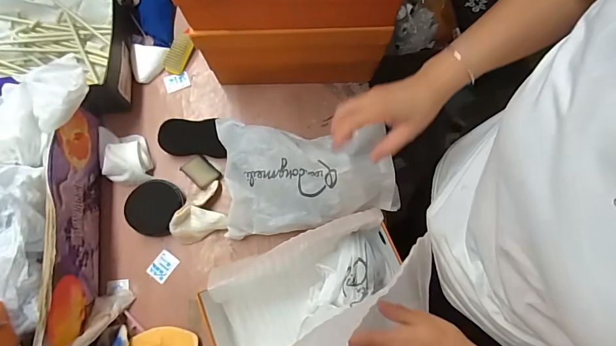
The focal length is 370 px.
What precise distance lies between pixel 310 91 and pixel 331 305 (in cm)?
38.3

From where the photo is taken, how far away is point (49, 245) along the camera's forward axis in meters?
0.478

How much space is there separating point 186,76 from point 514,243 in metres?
0.610

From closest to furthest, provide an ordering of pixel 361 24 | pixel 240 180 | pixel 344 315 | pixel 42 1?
1. pixel 344 315
2. pixel 361 24
3. pixel 240 180
4. pixel 42 1

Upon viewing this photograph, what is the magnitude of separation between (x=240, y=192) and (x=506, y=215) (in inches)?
15.27

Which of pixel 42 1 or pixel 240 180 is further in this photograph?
pixel 42 1

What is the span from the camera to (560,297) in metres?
0.270

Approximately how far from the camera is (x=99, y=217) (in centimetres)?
62.4

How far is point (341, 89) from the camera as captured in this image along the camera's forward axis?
0.687 m

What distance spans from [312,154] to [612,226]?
35.0 centimetres

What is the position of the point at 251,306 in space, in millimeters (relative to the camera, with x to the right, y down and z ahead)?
(-86, 202, 554)

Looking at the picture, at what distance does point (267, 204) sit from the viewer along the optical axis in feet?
1.886

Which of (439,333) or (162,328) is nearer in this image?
(439,333)

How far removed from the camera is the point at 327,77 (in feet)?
2.162

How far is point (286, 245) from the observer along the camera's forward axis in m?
0.533

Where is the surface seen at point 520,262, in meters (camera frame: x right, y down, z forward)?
(0.179, 0.075, 0.307)

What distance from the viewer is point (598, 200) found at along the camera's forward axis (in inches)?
9.11

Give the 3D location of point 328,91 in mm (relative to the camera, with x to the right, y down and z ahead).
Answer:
(39, -153, 687)

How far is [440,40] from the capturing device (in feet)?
3.479

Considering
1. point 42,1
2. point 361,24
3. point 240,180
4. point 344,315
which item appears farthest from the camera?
point 42,1

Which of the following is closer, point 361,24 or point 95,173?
point 361,24

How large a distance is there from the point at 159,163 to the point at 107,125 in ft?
0.391

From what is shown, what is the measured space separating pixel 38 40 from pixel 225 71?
36.1cm
